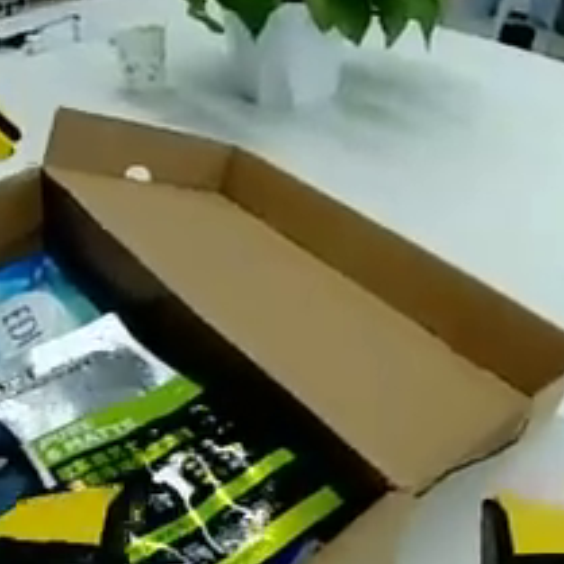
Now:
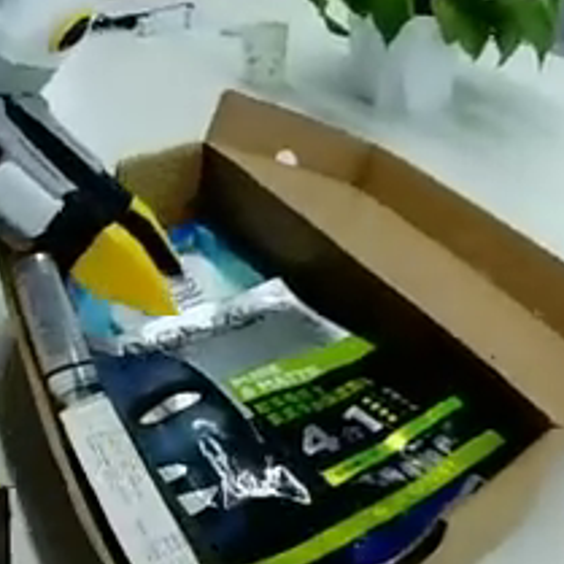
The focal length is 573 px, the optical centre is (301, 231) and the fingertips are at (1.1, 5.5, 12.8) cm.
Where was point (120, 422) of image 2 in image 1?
out of view
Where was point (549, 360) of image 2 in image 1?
[422, 383]
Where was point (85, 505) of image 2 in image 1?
out of view
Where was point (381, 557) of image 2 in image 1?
out of view
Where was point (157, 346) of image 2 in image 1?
out of view
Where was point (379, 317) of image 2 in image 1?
[209, 354]
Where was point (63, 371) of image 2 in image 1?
out of view
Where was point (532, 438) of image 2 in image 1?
[371, 501]
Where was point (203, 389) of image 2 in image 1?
[10, 453]
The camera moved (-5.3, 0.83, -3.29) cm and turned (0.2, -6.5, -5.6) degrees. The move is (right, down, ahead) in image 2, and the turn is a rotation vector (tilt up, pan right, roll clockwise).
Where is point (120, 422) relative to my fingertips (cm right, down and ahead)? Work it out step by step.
Same point in image 1: out of view, so can't triangulate
Estimated depth ≈ 20.6 cm
Right of the camera ≈ -7.0 cm
Down from the camera ≈ 7.4 cm
From the fingertips = (right, down, depth) − fingertips = (-7.0, 7.4, 20.6) − (1.1, 5.5, 12.8) = (-8.1, 1.9, 7.8) cm
Would the fingertips close on that exact spot? no
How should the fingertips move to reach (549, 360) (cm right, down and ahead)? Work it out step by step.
Same point in image 1: (422, 383)
Lens distortion: too large to triangulate
Estimated depth ≈ 28.7 cm
Right of the camera ≈ 13.5 cm
Down from the camera ≈ 7.0 cm
From the fingertips = (right, down, depth) − fingertips = (13.5, 7.0, 28.7) − (1.1, 5.5, 12.8) = (12.4, 1.5, 15.9) cm
Would the fingertips close on that exact spot? no
